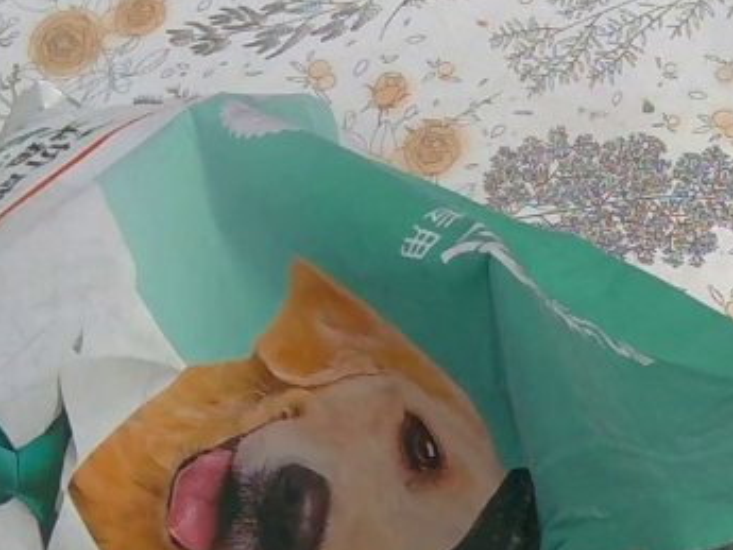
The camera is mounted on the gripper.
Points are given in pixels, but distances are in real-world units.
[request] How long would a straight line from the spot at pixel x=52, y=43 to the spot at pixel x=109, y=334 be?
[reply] About 13 inches.
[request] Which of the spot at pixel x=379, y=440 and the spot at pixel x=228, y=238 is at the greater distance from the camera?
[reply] The spot at pixel x=228, y=238.
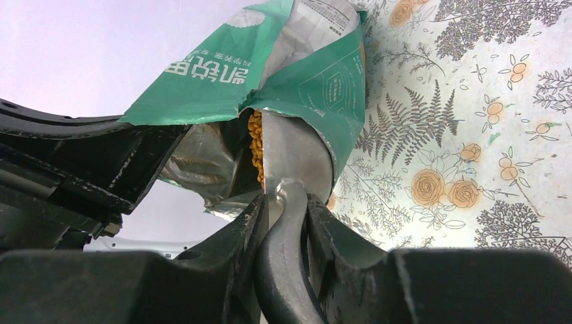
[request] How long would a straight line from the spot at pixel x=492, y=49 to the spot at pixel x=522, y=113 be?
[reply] About 3 inches.
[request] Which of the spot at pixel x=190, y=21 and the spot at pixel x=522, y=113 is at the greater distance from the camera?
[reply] The spot at pixel x=190, y=21.
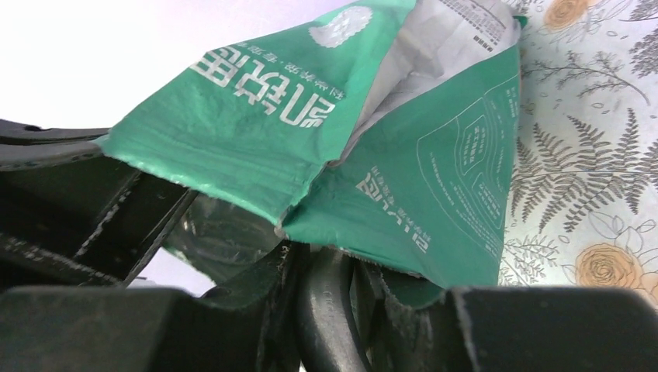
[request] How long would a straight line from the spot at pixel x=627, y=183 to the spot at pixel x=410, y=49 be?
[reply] About 7 inches.
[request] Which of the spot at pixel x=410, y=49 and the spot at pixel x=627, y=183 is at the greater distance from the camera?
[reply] The spot at pixel x=627, y=183.
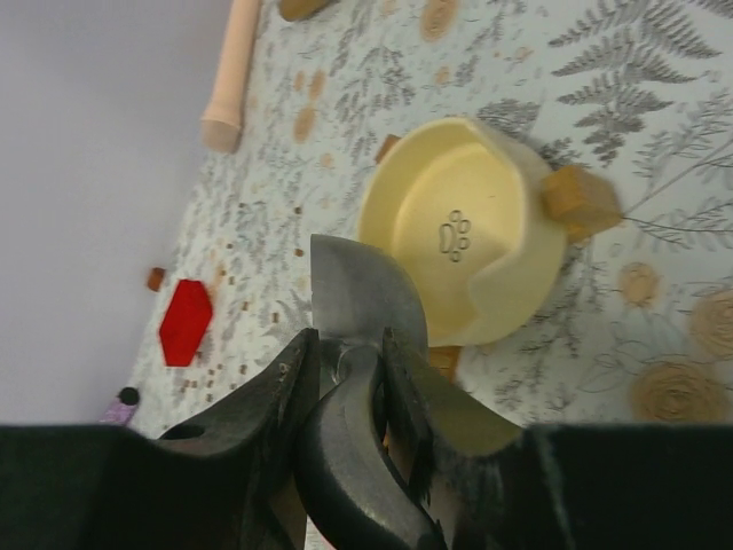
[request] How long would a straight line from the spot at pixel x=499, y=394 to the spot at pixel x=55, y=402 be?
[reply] About 33 inches.
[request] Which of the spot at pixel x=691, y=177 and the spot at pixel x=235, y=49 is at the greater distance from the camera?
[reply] The spot at pixel x=235, y=49.
